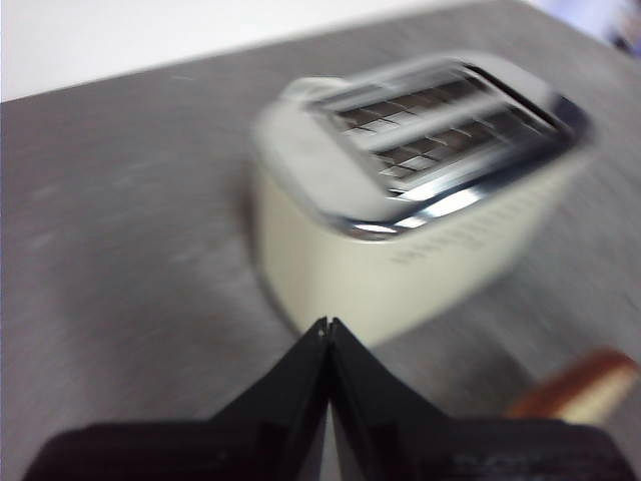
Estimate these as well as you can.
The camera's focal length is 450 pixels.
fingertip-to-toaster at 401,200 distance: 171 millimeters
horizontal and vertical gripper correction for the bread at 586,385: right: 156 millimeters / down: 109 millimeters
remaining stroke from the fingertips to the bread at 586,385: 125 millimeters
